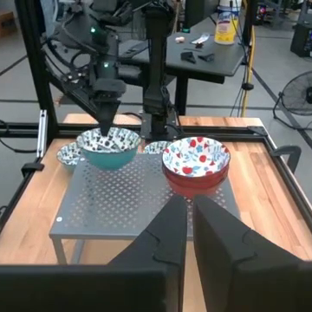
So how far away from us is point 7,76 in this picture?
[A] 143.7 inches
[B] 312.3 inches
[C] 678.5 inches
A
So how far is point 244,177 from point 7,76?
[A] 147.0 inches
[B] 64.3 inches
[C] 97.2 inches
A
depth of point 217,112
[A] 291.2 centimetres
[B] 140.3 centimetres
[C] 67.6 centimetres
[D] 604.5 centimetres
A
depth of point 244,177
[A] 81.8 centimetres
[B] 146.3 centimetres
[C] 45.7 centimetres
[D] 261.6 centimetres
A
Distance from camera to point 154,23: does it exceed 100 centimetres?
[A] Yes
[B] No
B
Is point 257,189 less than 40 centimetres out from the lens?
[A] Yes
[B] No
B
